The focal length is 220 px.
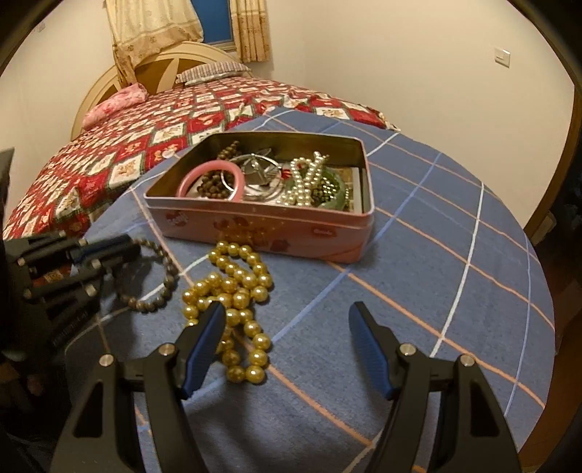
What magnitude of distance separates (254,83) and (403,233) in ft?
3.909

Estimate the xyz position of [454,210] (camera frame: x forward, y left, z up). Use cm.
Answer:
(21.0, -20.8, 4.7)

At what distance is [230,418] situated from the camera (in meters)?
0.098

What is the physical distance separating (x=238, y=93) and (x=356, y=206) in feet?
2.673

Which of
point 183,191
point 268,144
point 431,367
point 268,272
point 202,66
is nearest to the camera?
point 431,367

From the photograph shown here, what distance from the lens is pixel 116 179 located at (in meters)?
0.331

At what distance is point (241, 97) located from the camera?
25.90 inches

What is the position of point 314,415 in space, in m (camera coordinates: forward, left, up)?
(0.099, -0.018, -0.094)

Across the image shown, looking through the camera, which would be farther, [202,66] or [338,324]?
[202,66]

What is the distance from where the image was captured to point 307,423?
9.6 centimetres

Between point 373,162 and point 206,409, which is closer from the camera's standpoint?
point 206,409

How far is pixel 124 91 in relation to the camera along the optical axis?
114.0cm

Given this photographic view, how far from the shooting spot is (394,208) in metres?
0.213

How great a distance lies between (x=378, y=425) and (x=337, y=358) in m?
0.053

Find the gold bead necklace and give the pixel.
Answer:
(233,291)

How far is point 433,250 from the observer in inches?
6.84

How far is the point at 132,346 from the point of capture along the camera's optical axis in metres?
0.122

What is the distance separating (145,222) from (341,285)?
0.208m

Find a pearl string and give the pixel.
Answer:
[306, 178]
